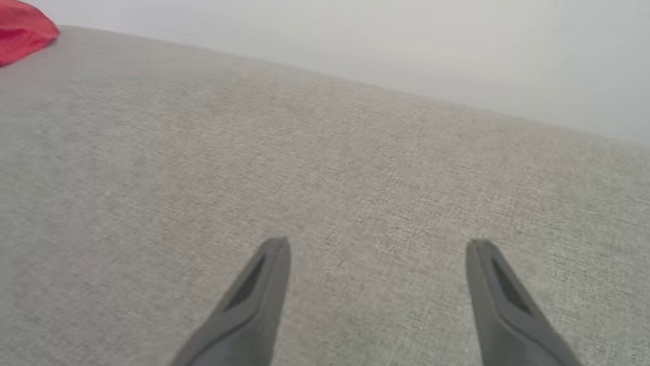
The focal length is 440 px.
Input: what is distance of the spot at pixel (465, 180) to the camera
(1) 49.4 cm
(2) 23.7 cm
Output: 2
Input: Which lies at a shorter distance from the camera: the spot at pixel (618, 220) or the spot at pixel (509, 45)?
(1) the spot at pixel (618, 220)
(2) the spot at pixel (509, 45)
Output: 1
Input: What is the Euclidean distance between the spot at pixel (509, 45) and the spot at pixel (13, 148)?
(1) 21.5 cm
(2) 42.1 cm
Output: 2
Input: So which is further, the spot at pixel (238, 316) or the spot at pixel (221, 168)?
(1) the spot at pixel (238, 316)
(2) the spot at pixel (221, 168)
Output: 2
Input: The spot at pixel (13, 148) further away than the spot at pixel (292, 239)?
(1) Yes
(2) No
Output: 1
